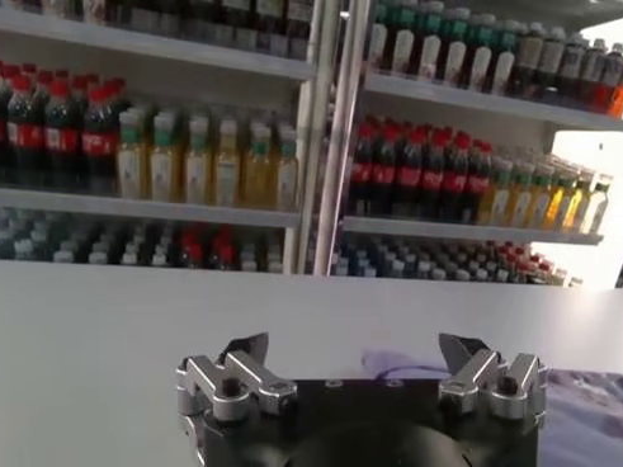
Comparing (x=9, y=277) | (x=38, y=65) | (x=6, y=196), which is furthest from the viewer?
(x=38, y=65)

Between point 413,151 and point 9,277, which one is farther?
point 413,151

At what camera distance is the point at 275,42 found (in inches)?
38.54

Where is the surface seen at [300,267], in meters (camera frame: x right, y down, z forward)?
(-0.028, 0.086, 1.076)

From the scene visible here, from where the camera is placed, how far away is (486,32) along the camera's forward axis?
3.496 ft

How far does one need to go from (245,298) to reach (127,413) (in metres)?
0.190

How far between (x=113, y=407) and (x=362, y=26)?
2.680ft

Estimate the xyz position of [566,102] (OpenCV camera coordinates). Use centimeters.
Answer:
(73.5, -37.8, 117.1)

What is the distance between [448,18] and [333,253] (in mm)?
664

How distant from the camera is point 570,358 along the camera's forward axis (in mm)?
442

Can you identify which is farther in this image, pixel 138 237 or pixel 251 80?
pixel 251 80

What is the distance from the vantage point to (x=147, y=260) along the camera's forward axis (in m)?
1.067

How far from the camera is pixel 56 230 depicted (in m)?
1.121

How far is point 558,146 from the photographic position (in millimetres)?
1512

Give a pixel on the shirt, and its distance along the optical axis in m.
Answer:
(616, 407), 0.357 m

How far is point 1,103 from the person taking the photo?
2.941 feet

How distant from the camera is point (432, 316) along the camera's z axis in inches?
19.22

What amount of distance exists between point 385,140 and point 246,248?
0.484 m
